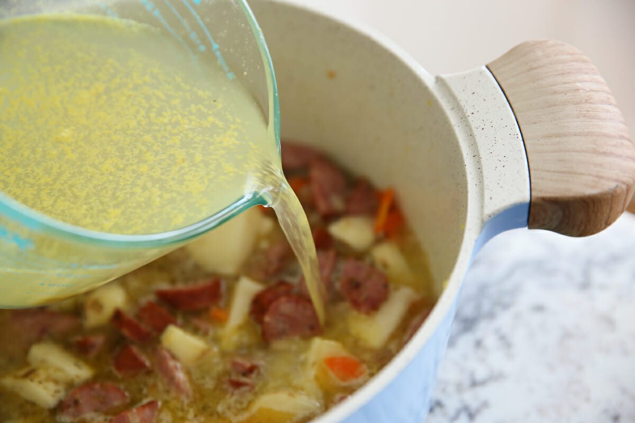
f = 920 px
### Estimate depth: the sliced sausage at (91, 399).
34.1 centimeters

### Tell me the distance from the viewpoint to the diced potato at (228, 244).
38.3 centimeters

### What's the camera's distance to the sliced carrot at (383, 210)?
39.3 centimeters

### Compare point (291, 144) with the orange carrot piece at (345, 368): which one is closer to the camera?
the orange carrot piece at (345, 368)

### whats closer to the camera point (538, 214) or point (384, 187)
point (538, 214)

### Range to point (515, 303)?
37.5 centimeters

